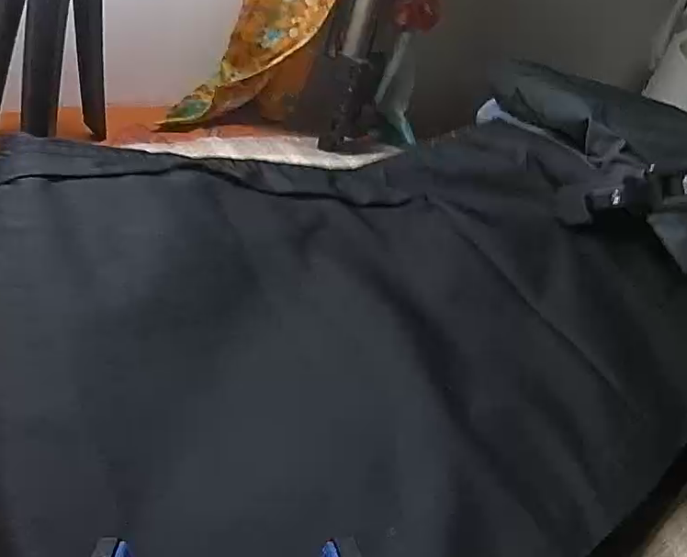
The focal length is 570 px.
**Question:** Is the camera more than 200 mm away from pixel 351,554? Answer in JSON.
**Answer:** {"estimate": false}

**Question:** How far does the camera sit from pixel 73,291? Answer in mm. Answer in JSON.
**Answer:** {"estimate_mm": 160}

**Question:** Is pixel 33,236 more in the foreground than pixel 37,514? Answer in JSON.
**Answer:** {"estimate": false}

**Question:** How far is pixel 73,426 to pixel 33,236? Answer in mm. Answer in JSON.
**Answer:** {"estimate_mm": 80}

